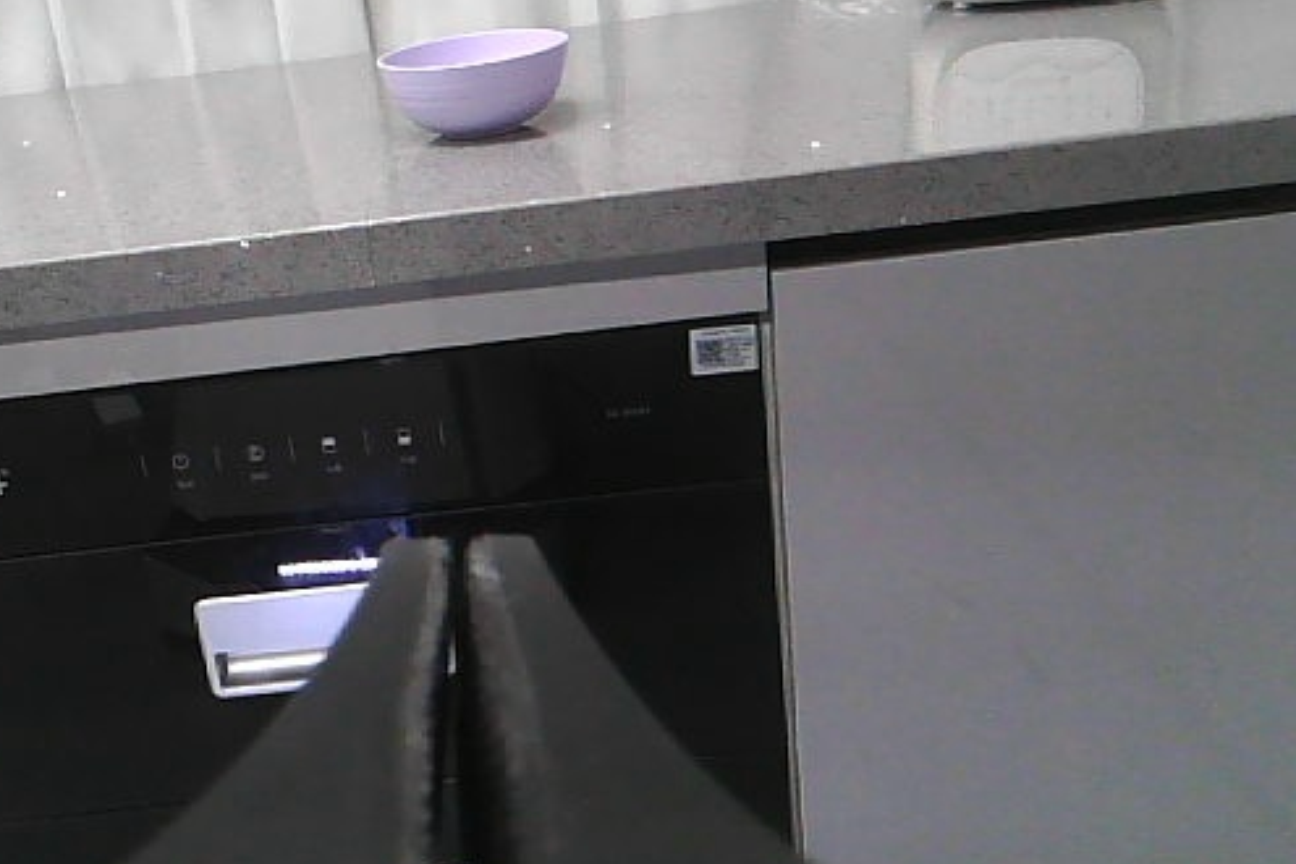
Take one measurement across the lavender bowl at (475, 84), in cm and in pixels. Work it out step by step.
Actual size ≈ 11.5 cm
Edge pixels: (393, 96), (561, 72)
Size in the image = √((561 − 393)² + (96 − 72)²) = 170 px
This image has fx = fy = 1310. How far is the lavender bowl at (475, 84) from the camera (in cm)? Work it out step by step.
Depth = focal length × actual size / size in the image = 1310 × 11.5 / 170 = 88.6 cm
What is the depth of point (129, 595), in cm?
85.6
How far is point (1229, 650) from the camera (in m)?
0.838
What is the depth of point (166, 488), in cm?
82.7
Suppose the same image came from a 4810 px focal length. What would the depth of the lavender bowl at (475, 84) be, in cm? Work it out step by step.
Depth = focal length × actual size / size in the image = 4810 × 11.5 / 170 = 325.4 cm
